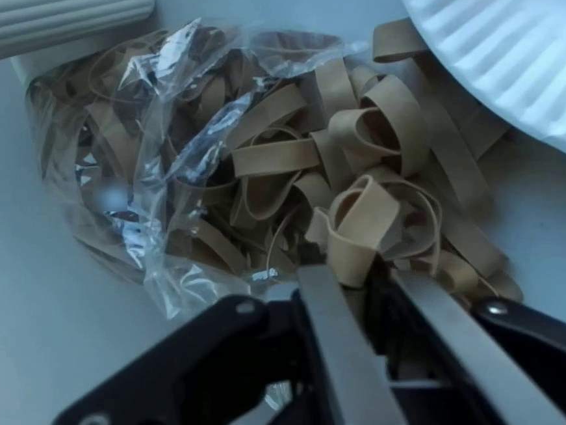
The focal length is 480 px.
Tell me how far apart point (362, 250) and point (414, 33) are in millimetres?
97

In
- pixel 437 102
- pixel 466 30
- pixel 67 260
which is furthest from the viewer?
pixel 67 260

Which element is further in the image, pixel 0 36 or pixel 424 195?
pixel 0 36

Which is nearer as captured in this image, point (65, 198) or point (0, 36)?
point (0, 36)

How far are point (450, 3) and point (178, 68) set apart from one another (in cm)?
12.9

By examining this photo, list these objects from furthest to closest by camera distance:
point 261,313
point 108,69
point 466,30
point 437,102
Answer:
point 108,69
point 437,102
point 466,30
point 261,313

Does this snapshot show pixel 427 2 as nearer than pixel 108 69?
Yes

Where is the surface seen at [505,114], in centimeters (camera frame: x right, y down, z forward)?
(7.6, -3.3, 16.8)

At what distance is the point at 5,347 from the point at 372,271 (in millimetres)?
619

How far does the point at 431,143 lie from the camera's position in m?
0.201

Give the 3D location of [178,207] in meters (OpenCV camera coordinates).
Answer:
(-0.046, -0.002, 0.207)

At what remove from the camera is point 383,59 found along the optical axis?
0.200m

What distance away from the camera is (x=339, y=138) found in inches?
7.66

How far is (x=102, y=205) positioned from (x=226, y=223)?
0.244 feet

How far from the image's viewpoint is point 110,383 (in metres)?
0.086

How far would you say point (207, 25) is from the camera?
0.242 meters

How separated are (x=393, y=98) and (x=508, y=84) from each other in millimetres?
40

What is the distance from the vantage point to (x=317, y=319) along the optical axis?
0.354 feet

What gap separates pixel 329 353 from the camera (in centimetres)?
9.3

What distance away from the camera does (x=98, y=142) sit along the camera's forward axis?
253mm

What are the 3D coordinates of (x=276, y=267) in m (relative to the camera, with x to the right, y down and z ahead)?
(-0.004, 0.033, 0.282)

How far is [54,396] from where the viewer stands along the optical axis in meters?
0.663

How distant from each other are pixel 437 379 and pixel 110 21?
0.276 meters
